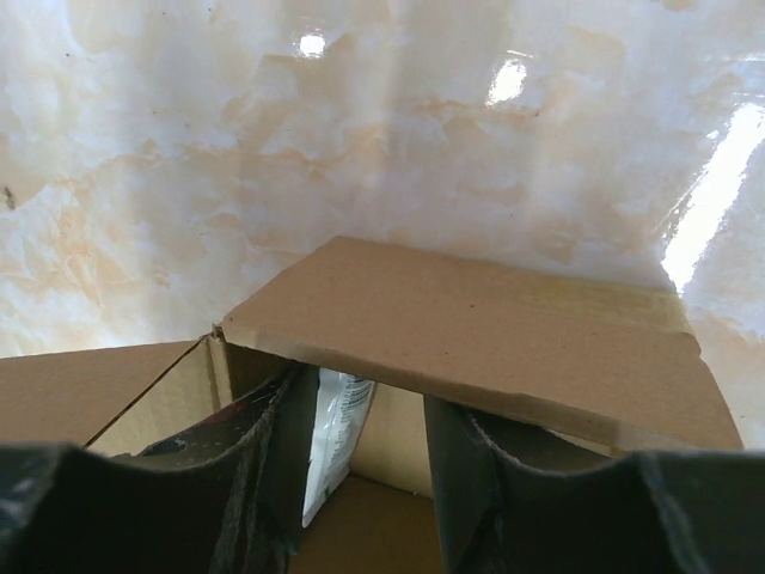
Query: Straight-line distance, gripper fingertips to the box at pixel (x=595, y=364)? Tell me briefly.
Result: I'd put it at 7.1 cm.
